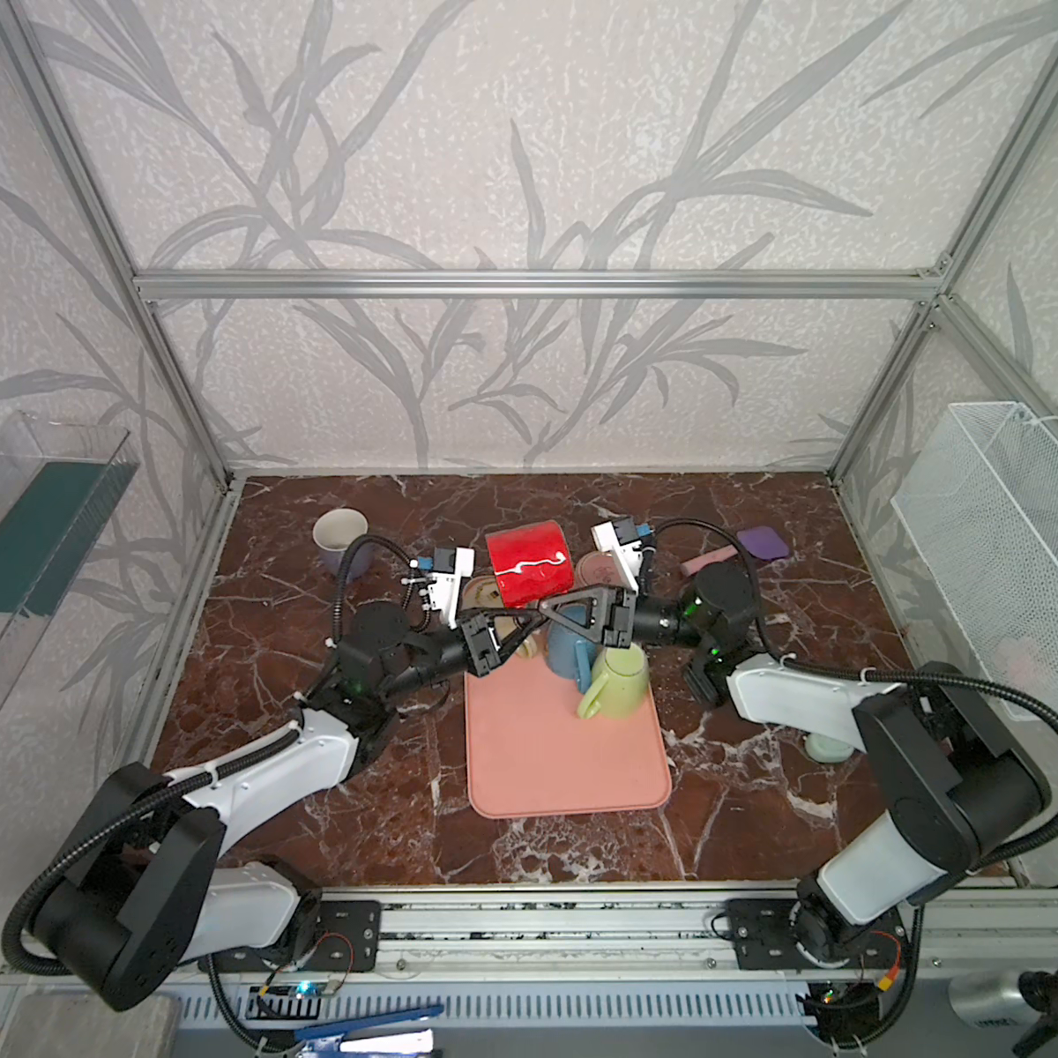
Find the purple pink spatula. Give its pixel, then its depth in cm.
(763, 541), 113.7 cm
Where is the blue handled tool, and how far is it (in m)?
(345, 1037), 0.688 m
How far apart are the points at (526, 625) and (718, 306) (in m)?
0.636
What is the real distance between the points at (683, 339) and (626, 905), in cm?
83.8
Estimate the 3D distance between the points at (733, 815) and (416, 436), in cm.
81.1
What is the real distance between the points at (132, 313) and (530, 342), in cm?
61.2
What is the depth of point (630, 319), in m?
1.047
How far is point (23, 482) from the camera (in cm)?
77.6
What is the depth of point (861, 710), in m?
0.492
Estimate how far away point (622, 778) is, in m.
0.867
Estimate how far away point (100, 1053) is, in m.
0.661
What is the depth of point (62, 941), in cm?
42.3
